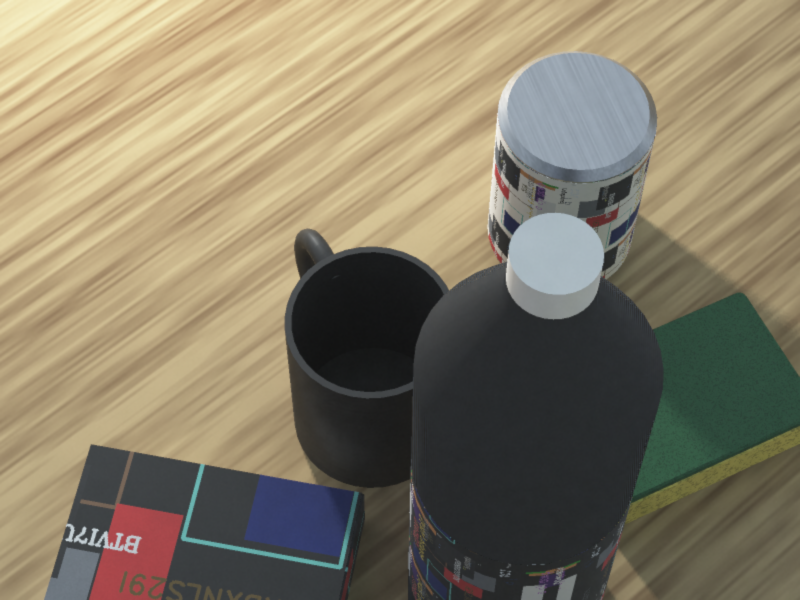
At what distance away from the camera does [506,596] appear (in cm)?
72.2

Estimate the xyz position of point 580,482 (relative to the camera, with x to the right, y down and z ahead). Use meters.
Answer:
(0.062, 0.063, 0.629)

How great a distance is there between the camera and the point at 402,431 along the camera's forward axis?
826 mm

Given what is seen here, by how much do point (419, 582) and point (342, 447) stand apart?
88mm

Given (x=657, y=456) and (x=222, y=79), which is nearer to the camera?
(x=657, y=456)

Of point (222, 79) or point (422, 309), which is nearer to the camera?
point (422, 309)

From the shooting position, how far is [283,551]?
2.708ft

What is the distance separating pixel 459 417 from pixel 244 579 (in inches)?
9.12

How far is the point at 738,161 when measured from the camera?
0.966 meters

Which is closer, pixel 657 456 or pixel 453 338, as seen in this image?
pixel 453 338

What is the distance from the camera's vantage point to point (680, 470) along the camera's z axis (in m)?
0.844

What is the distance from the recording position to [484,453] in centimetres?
62.3

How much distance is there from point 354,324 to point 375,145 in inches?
5.06

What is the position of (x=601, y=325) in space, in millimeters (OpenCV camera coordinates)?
(66, 8, 600)

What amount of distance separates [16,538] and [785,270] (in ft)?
1.326

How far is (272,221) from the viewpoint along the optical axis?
0.947 m

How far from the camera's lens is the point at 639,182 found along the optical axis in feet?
2.830
